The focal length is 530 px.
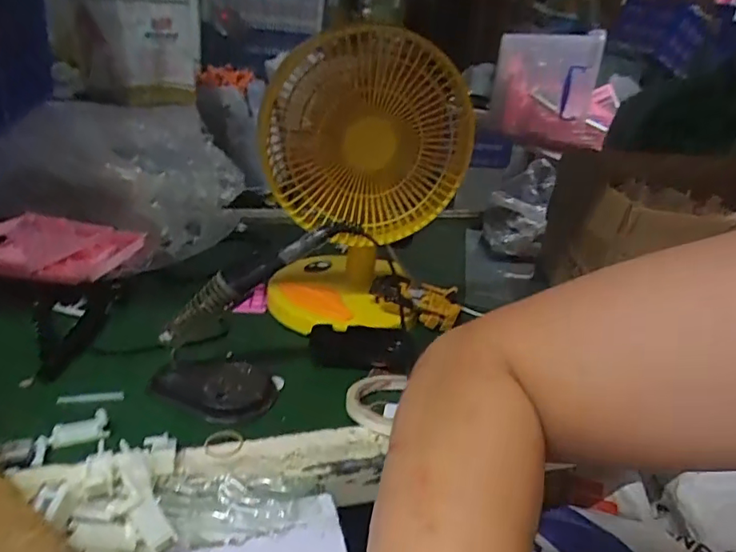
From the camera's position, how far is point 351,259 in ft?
2.28

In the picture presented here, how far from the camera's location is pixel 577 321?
25.7cm

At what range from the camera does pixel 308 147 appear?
24.90 inches

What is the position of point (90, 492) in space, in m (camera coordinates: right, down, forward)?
(-0.195, 0.152, 0.374)

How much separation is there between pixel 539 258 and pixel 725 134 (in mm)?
346

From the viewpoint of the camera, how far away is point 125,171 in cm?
82.5

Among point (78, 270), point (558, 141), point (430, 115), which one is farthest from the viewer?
point (558, 141)

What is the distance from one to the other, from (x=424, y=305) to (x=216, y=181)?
50.0cm

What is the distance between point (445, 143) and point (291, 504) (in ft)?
1.23

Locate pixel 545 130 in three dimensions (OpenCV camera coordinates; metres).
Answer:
(0.580, -0.478, 1.745)

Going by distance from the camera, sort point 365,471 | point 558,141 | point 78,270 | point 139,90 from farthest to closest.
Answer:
point 558,141
point 139,90
point 78,270
point 365,471

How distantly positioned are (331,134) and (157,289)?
0.30 meters

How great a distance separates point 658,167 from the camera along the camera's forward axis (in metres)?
0.84

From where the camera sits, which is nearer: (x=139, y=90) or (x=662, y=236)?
(x=662, y=236)

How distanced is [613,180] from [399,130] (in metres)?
0.44

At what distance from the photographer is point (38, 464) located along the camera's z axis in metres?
0.41

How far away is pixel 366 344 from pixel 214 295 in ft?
0.62

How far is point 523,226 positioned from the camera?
0.91 metres

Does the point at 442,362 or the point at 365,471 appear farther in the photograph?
the point at 365,471

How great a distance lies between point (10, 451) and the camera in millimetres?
412

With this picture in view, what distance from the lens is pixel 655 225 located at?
0.58m

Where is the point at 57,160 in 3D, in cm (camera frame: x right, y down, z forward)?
(-46.4, -17.3, 79.6)

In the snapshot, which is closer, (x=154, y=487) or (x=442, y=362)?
(x=442, y=362)
